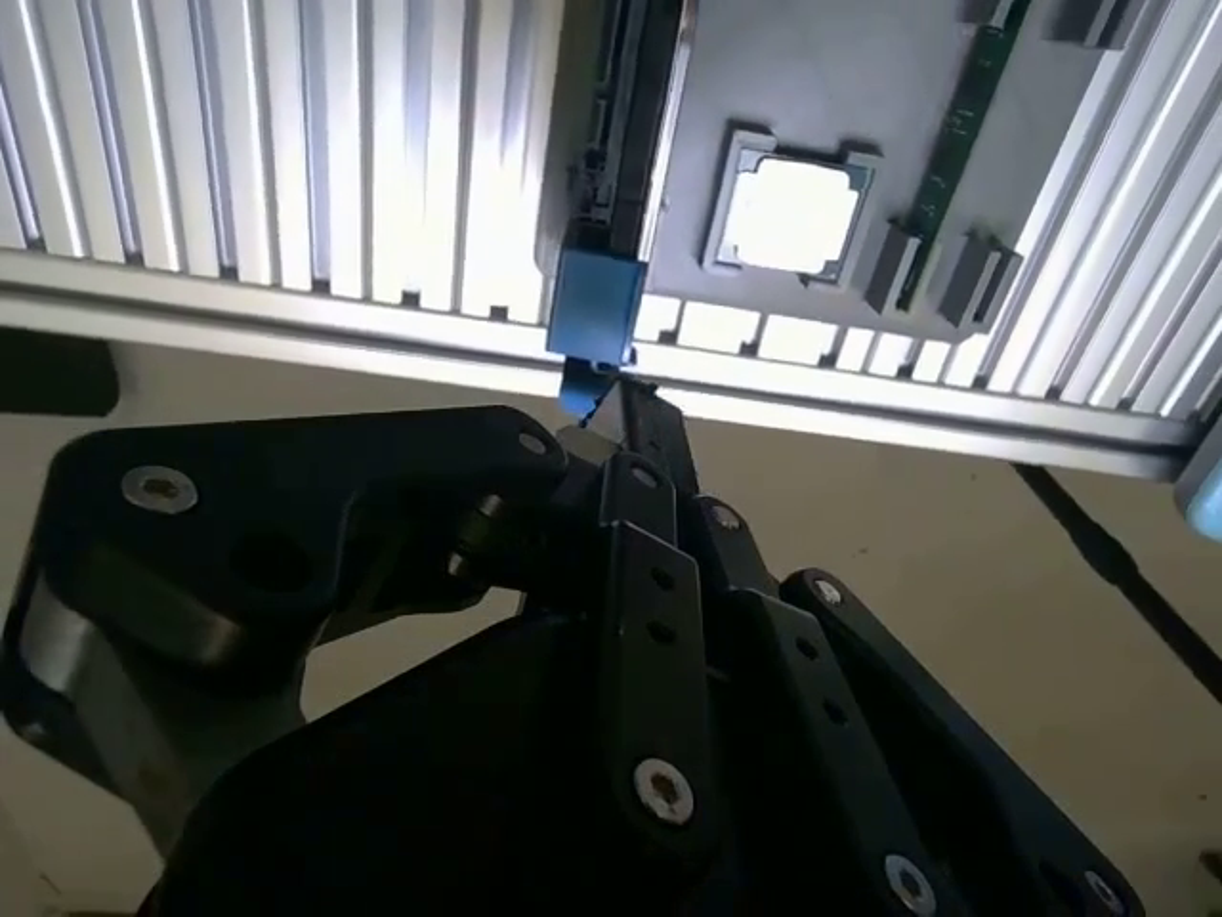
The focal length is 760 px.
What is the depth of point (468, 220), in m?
0.33
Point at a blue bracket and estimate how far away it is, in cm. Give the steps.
Pixel: (596, 297)
Opposite edges: (549, 327), (630, 341)
Span in the image = √((630 - 549)² + (341 - 327)²) = 82 px
Actual span ≈ 2.0 cm
Distance from the camera = focal length × actual span / span in the image = 760 × 2.0 / 82 = 18.5 cm
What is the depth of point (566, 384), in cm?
19.8
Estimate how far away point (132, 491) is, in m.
0.07
